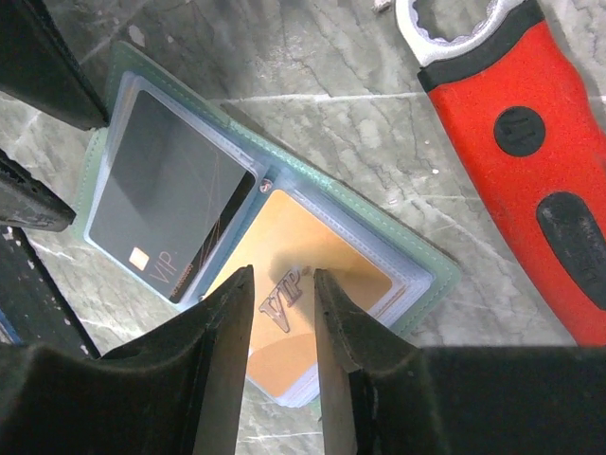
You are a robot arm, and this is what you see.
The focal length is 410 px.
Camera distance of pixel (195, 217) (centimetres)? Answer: about 16.7 cm
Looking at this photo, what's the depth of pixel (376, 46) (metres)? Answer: about 0.130 m
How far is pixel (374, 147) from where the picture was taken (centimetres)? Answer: about 14.3 cm
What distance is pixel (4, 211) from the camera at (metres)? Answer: about 0.133 m
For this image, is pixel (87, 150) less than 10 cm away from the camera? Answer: no
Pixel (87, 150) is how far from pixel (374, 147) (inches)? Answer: about 5.3 in
